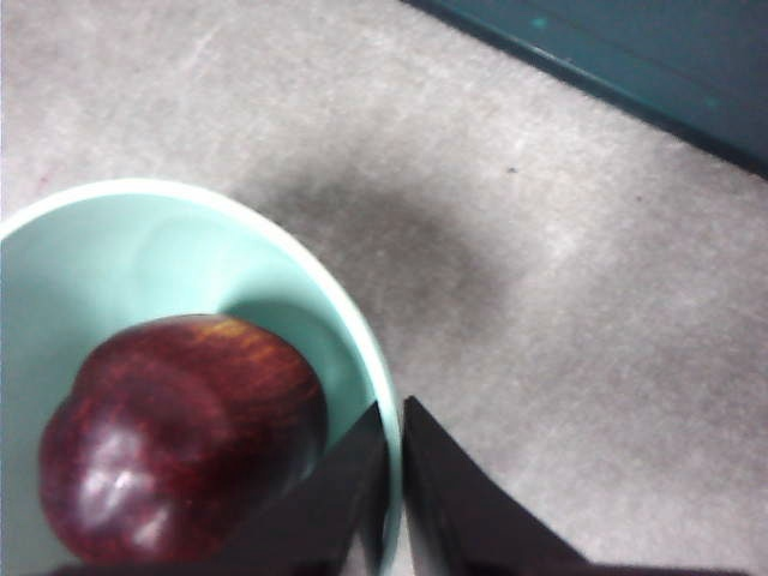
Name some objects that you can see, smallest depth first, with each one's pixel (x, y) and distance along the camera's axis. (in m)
light green bowl: [82, 265], 0.133 m
dark teal tray: [695, 70], 0.140 m

